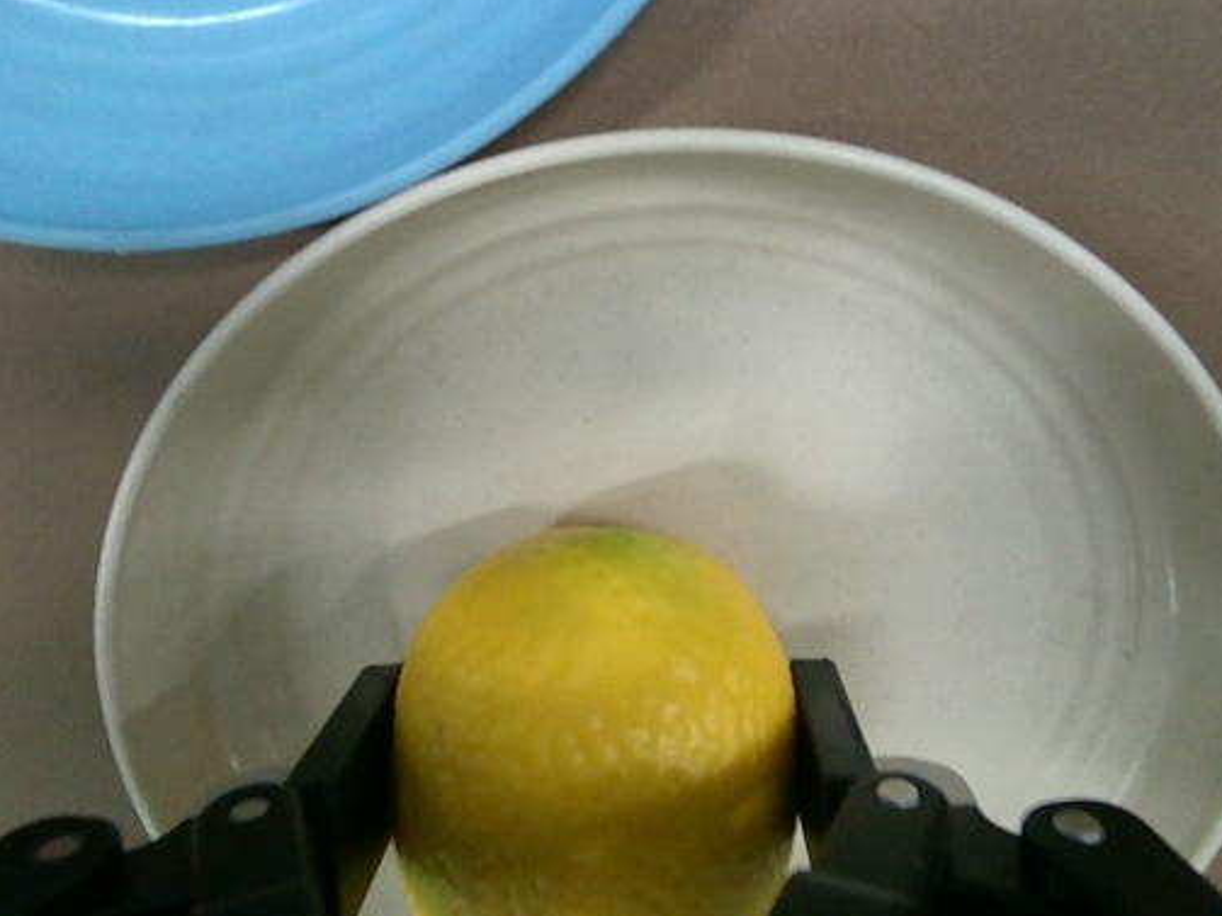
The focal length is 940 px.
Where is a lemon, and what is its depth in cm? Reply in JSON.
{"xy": [598, 703], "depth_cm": 12.6}
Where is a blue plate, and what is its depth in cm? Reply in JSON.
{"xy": [200, 3], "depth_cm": 14.9}
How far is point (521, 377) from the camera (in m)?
0.165
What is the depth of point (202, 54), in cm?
14.9
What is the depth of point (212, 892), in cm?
9.2
